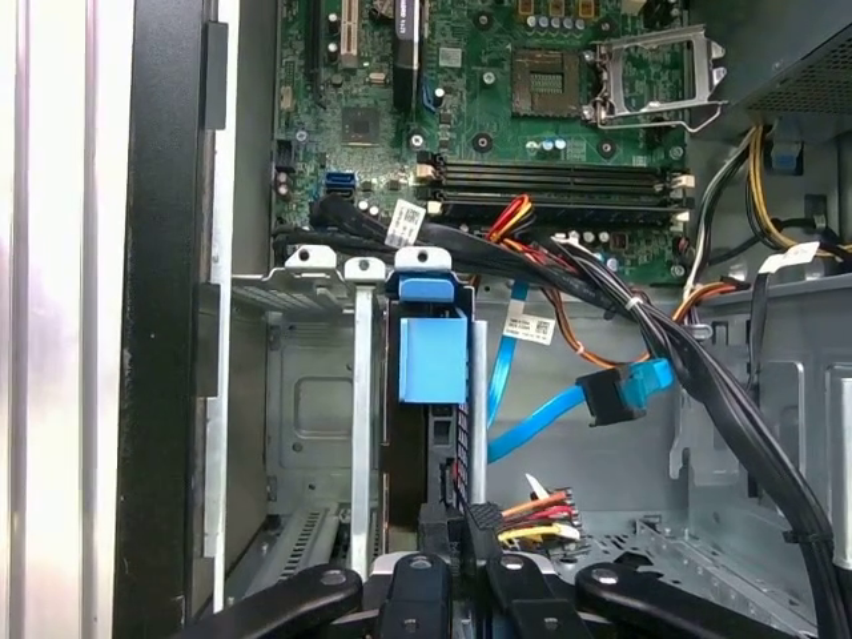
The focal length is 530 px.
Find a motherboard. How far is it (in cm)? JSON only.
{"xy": [442, 105], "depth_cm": 30.9}
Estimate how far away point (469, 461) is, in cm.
17.3
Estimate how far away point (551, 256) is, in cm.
25.4
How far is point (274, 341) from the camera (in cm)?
31.0
